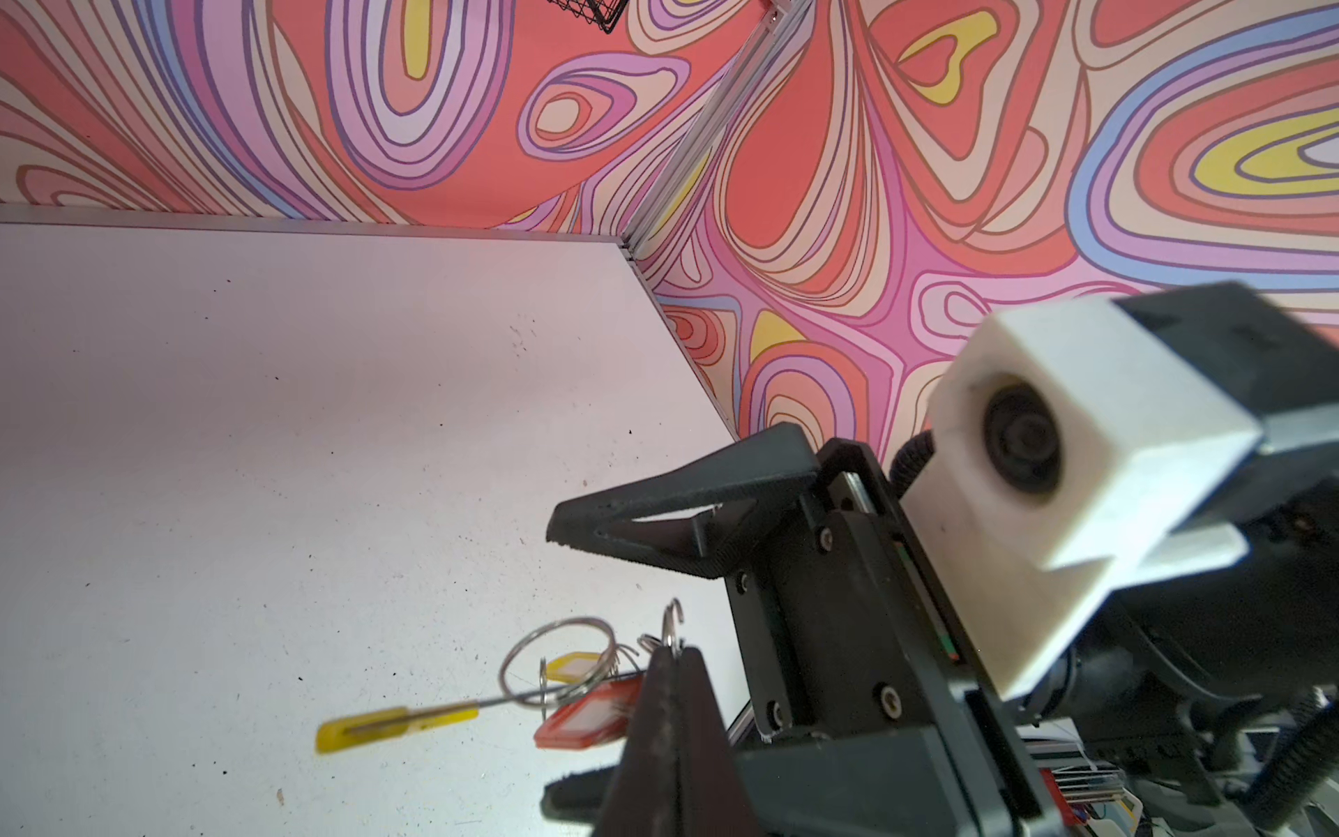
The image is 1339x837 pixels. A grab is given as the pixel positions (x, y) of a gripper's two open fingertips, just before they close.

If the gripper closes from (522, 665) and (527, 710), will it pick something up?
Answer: No

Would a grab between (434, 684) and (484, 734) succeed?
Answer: Yes

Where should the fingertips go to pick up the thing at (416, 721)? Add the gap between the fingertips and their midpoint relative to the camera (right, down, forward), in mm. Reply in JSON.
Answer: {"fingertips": [[419, 696], [422, 748]], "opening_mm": 36, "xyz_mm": [-209, 240, 386]}

